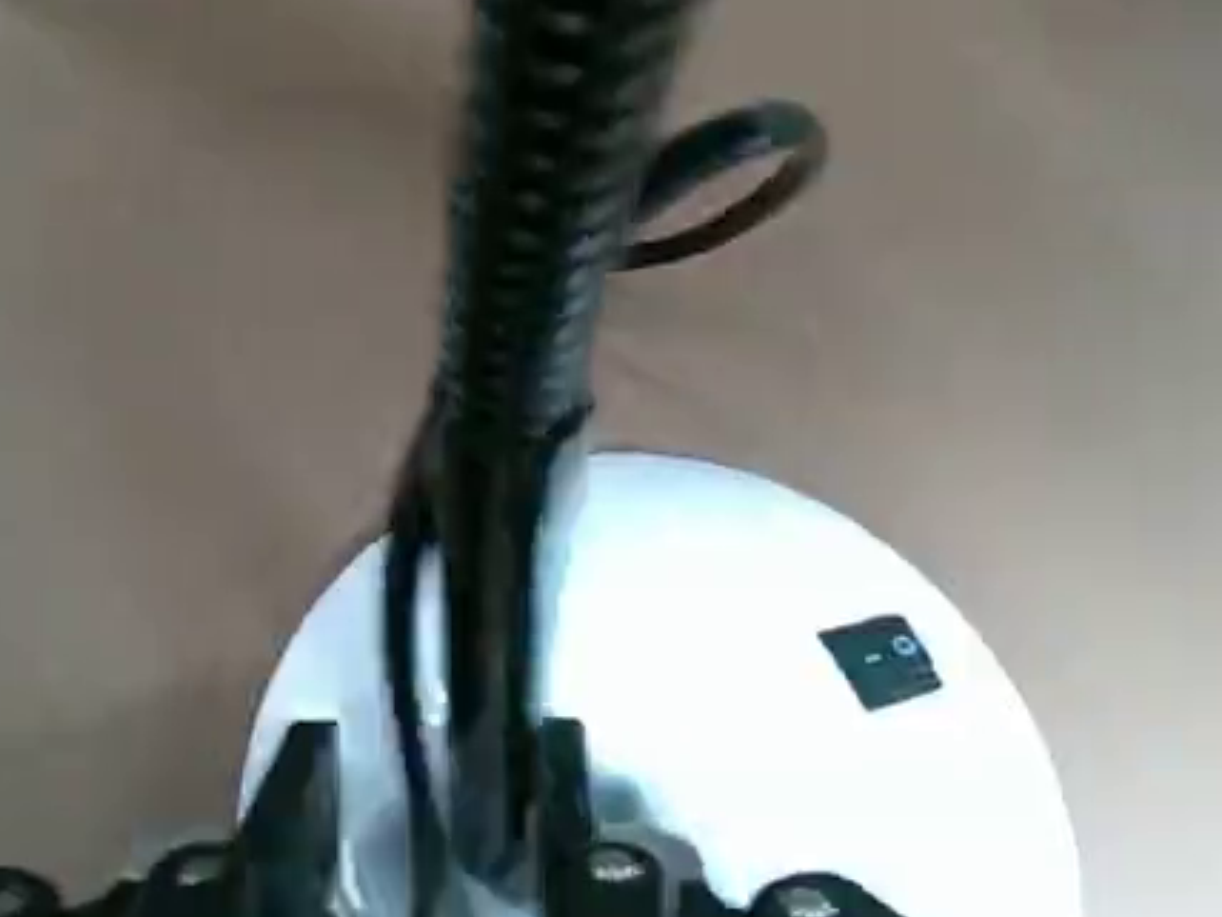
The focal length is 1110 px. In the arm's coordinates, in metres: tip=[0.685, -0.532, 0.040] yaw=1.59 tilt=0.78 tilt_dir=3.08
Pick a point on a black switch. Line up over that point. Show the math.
Black switch: at (880, 655)
Where the gripper would land: (443, 780)
Offset right in the image ≈ 0.079 m
Offset up in the image ≈ 0.032 m
Image right, in the arm's axes = (cos(yaw), sin(yaw)) = (cos(1.59), sin(1.59)) = (-0.019, 1.000)
Image up, in the arm's axes = (-sin(yaw), cos(yaw)) = (-1.000, -0.019)
Move = offset right × image right + offset up × image up = 0.079 × (-0.019, 1.000) + 0.032 × (-1.000, -0.019) = (-0.034, 0.078) m
Target = tip + move = (0.685, -0.532) + (-0.034, 0.078) = (0.651, -0.454) m
Length of the move = √((-0.034)² + 0.078²) = 0.085 m
Lined up before the move (within 0.02 m)? 0.085 ≥ 0.02, so no
